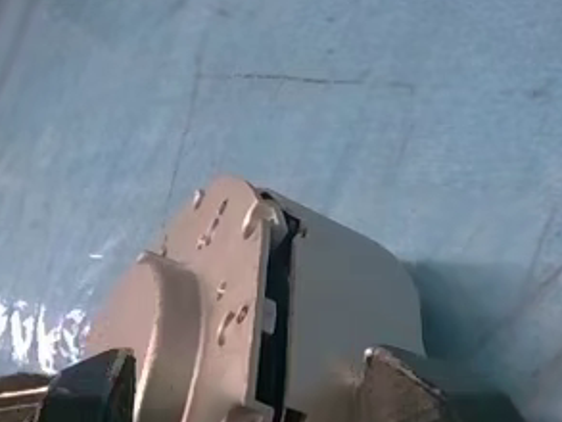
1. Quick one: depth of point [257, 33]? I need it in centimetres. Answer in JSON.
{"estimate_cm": 25.8}
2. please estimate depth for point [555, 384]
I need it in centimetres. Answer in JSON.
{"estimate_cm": 12.9}
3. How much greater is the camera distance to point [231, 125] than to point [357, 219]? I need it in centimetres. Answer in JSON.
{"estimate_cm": 6.4}
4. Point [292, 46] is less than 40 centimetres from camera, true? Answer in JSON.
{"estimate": true}
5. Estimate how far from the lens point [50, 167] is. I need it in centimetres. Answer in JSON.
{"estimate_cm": 36.5}
